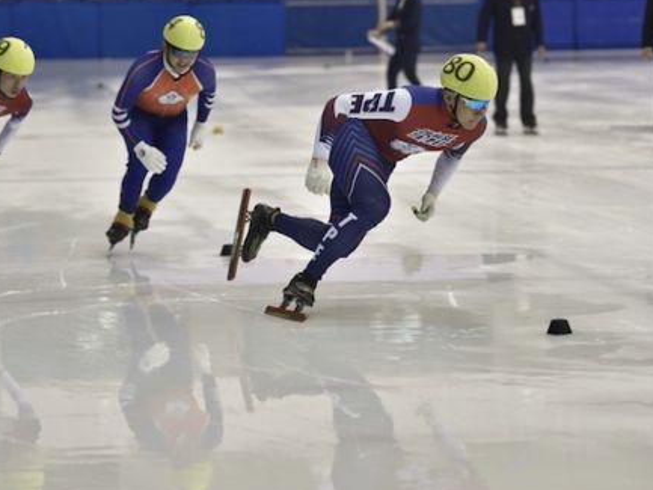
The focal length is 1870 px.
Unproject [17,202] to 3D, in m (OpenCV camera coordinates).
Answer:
(-2.10, -0.29, 12.69)

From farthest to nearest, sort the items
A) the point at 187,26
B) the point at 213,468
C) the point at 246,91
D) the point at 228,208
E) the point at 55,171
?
the point at 246,91 → the point at 55,171 → the point at 228,208 → the point at 187,26 → the point at 213,468

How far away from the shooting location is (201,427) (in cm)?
601

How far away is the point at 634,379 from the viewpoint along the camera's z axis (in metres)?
6.72

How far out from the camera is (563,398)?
21.0 feet

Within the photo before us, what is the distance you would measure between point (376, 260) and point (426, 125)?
196 cm

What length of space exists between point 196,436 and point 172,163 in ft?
15.6

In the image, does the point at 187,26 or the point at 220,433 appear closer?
the point at 220,433

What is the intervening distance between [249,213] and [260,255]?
4.52 feet

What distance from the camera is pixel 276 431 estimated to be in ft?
19.5

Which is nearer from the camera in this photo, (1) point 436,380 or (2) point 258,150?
(1) point 436,380

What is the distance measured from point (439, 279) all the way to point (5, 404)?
3273mm

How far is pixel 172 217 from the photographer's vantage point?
38.8 feet

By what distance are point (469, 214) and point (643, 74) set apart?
1451 cm

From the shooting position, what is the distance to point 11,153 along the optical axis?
16.2m

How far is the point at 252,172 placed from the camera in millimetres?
14344

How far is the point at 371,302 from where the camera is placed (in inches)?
338

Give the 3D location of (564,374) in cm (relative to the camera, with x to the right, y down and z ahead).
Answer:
(87, 47, 683)

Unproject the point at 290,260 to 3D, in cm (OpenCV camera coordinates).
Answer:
(-19, 8, 997)

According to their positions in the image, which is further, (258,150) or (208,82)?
(258,150)

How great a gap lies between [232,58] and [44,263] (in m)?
24.7

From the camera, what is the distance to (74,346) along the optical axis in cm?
754

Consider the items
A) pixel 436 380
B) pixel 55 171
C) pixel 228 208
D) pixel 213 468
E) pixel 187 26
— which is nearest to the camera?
pixel 213 468
